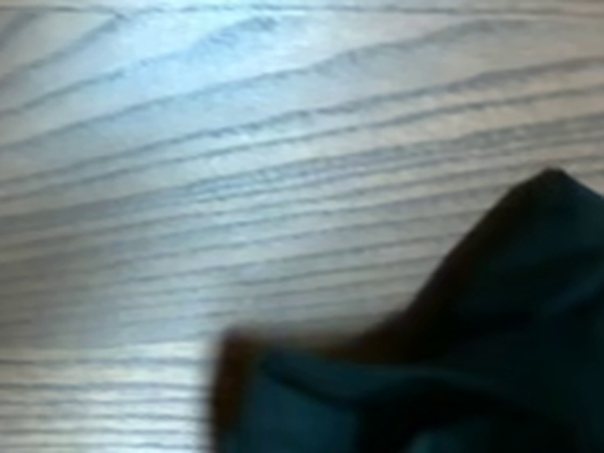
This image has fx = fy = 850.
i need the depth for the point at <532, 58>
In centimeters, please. 33.2
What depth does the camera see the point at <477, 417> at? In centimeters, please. 29.6
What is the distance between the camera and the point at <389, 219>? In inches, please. 12.9
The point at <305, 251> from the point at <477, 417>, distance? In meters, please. 0.080
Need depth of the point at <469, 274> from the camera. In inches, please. 13.1
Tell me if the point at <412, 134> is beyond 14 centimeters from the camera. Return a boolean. True
